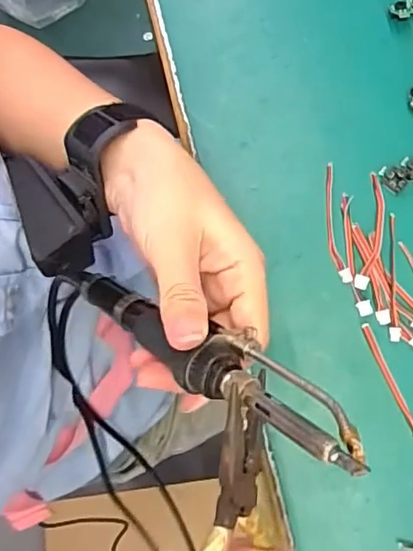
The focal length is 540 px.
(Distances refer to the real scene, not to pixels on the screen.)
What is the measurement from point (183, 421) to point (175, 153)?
31.9 centimetres

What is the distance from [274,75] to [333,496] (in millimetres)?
260

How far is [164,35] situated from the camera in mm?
354

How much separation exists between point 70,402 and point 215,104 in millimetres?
242

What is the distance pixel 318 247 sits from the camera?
1.097 ft

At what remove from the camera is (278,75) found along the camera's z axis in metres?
0.342

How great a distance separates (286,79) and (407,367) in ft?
0.646

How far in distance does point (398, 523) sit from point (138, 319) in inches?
7.59

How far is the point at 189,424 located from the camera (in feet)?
1.774

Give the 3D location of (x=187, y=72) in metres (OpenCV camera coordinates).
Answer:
(-0.013, -0.138, 0.351)

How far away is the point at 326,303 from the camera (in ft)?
1.089

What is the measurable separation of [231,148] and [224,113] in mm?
25

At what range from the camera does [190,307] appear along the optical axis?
23.5 centimetres

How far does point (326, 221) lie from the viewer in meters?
0.333

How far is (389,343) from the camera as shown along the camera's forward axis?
324 mm

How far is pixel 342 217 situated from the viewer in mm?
330

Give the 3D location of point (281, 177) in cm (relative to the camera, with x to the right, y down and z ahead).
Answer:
(4.9, -6.4, 34.0)

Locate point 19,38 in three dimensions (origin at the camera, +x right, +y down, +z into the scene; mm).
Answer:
(-123, -157, 350)
